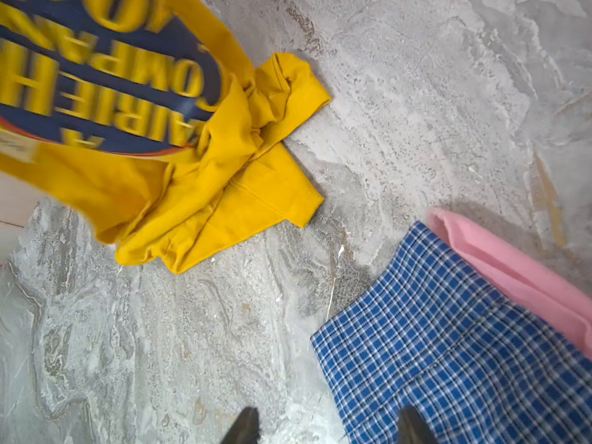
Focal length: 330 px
Is pixel (138, 377) farther from the camera than pixel (117, 36)?
yes
Give me the direct distance from pixel (255, 259) to pixel (241, 281). [millimeters]
approximately 18 mm
Between pixel (378, 432) and pixel (241, 281), which is at greater depth?
pixel (241, 281)
Please determine how far apart pixel (378, 432) and pixel (202, 361) are. [millimeters]
approximately 138 mm
Pixel (400, 292) is it farther from camera than pixel (202, 361)?
no
